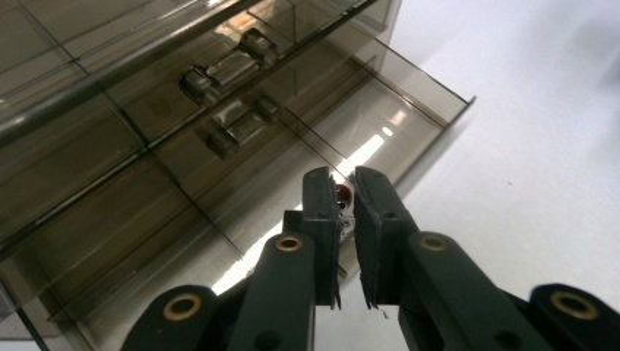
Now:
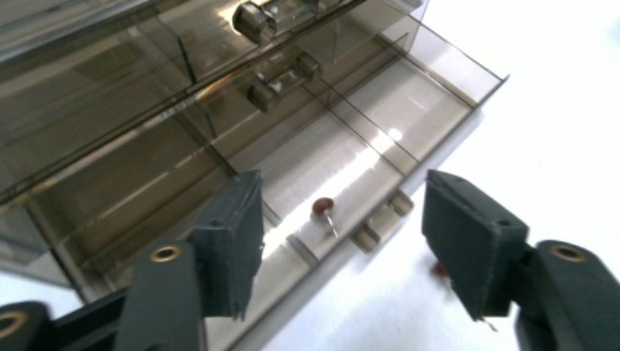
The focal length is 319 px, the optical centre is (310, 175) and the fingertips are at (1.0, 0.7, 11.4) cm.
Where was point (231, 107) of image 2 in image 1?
[191, 155]
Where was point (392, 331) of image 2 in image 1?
out of view
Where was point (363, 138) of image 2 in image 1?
[331, 164]
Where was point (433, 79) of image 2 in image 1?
[404, 100]
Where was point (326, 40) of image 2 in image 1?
[286, 78]
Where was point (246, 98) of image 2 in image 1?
[205, 146]
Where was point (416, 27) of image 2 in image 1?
[383, 50]
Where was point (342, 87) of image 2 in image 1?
[311, 114]
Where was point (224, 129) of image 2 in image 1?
[188, 174]
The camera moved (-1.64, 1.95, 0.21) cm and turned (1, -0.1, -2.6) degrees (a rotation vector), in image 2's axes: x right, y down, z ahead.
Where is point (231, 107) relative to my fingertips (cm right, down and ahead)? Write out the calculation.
Same point in image 1: (191, 155)
Lens distortion: small
With the camera's turn undone = (191, 155) rotated by (-1, 0.1, 2.6) degrees = (193, 155)
Shift in y = 155 - 107 = 48 px
Pixels from centre = 155 - 175 = -20 px
Depth = (focal length · move down - pixels from centre · move ahead) / shift = (319 · 1.95 - (-20) · 0.21) / 48 = (622.05 - (-4.2)) / 48 = 626.25 / 48 = 13.0 cm
Right of the camera = (x - centre x) · depth / focal length = (231 - 310) · 13.0 / 319 = -3.2 cm
Down from the camera = (y - centre y) · depth / focal length = (107 - 175) · 13.0 / 319 = -2.8 cm
Offset = (right, down, depth) - fingertips = (-3.2, -2.8, 13.0) - (1.0, 0.7, 11.4) = (-4.2, -3.5, 1.6) cm
Between the fingers? no
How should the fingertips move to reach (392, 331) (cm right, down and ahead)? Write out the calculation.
Same point in image 1: out of view, so can't triangulate
Depth ≈ 14.1 cm
Right of the camera = (x - centre x) · depth / focal length = (392 - 310) · 14.1 / 319 = 3.6 cm
Down from the camera = (y - centre y) · depth / focal length = (331 - 175) · 14.1 / 319 = 6.9 cm
Offset = (right, down, depth) - fingertips = (3.6, 6.9, 14.1) - (1.0, 0.7, 11.4) = (2.6, 6.2, 2.7) cm
Between the fingers? no
